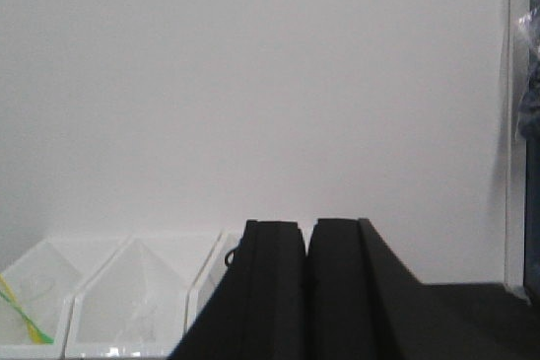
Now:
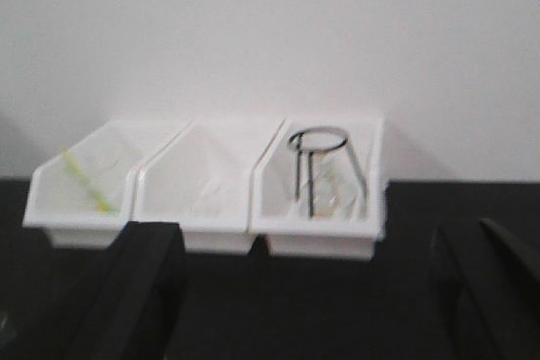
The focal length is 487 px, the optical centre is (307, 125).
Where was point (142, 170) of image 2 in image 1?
[78, 294]
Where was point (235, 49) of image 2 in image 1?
[174, 169]
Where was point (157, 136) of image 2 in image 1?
[93, 253]
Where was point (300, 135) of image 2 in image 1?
[233, 252]
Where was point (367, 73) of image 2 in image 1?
[297, 189]
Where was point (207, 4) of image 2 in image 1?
[148, 128]
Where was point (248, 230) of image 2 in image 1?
hidden
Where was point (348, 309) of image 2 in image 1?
out of view
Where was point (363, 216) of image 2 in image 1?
hidden
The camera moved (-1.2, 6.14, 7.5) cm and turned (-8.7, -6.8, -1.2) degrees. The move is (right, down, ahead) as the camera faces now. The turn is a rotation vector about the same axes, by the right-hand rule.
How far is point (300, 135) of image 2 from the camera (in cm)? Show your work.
Same point in image 1: (233, 252)
Lens distortion: small
Without the rotation = (233, 252) rotated by (8.7, 6.8, 1.2) degrees = (291, 174)
Disparity in y = 174 - 135 = 39 px
Pixels from centre = 174 - 125 = 49 px
Depth = (focal length × move down - pixels from centre × move ahead) / disparity = (487 × 6.14 - 49 × 7.5) / 39 = (2990.18 - 367.5) / 39 = 2622.68 / 39 = 67.2 cm
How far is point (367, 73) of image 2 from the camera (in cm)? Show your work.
Same point in image 1: (297, 189)
Lens distortion: small
Without the rotation = (297, 189) rotated by (8.7, 6.8, 1.2) degrees = (354, 115)
Disparity in y = 115 - 73 = 42 px
Pixels from centre = 115 - 125 = -10 px
Depth = (focal length × move down - pixels from centre × move ahead) / disparity = (487 × 6.14 - (-10) × 7.5) / 42 = (2990.18 - (-75)) / 42 = 3065.18 / 42 = 73.0 cm
